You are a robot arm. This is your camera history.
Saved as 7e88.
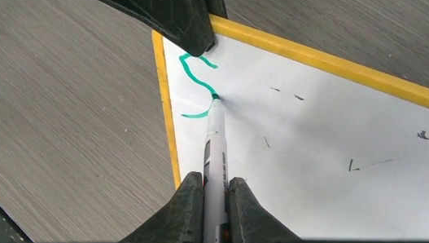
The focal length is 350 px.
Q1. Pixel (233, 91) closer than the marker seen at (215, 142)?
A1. no

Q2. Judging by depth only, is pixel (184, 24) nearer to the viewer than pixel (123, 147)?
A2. yes

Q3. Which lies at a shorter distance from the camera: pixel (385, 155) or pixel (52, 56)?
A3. pixel (385, 155)

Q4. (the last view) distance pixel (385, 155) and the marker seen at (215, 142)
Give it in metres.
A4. 0.076 m

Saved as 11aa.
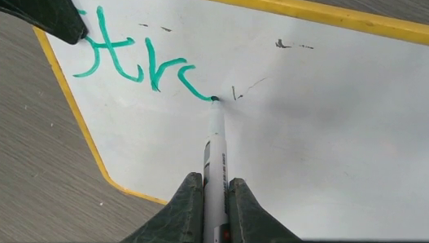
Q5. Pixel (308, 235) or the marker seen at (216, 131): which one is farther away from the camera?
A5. pixel (308, 235)

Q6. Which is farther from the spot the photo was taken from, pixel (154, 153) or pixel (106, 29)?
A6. pixel (154, 153)

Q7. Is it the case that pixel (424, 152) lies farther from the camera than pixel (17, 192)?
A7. no

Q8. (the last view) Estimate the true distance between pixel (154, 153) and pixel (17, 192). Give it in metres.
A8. 0.214 m

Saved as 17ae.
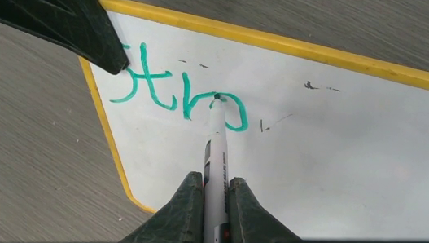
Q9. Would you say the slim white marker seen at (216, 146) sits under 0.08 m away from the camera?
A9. no

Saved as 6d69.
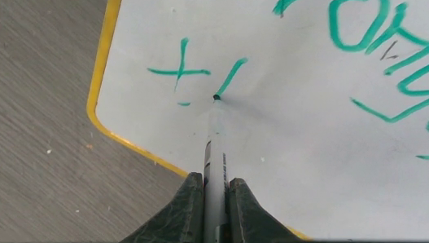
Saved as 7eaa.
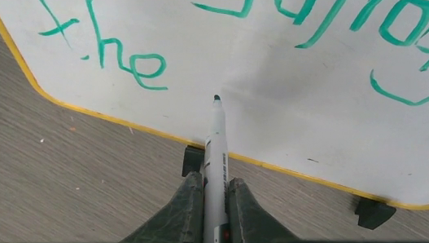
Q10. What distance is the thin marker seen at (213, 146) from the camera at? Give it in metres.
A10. 0.151 m

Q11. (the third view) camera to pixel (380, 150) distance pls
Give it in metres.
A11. 0.170 m

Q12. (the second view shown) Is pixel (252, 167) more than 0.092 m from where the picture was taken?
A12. yes

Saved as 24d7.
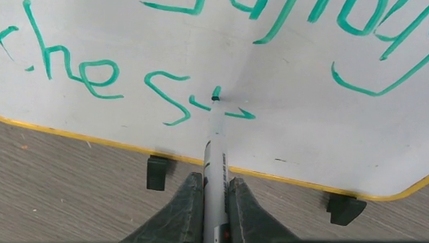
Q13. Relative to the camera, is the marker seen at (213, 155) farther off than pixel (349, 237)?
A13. no

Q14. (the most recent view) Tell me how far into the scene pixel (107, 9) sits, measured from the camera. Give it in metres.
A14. 0.143 m

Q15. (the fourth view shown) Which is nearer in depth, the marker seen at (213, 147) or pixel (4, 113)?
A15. the marker seen at (213, 147)

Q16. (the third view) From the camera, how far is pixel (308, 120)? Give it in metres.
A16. 0.175 m

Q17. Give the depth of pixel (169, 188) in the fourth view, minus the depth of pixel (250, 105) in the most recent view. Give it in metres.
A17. 0.096 m

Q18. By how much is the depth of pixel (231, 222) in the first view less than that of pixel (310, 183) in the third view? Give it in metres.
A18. 0.107 m

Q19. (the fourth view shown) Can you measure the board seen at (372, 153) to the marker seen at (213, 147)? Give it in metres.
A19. 0.079 m

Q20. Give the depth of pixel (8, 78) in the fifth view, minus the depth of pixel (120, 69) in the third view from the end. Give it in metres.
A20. 0.112 m

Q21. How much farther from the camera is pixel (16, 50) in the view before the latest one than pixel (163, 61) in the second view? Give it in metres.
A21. 0.034 m

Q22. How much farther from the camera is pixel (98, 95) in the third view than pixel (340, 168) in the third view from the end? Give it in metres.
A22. 0.039 m

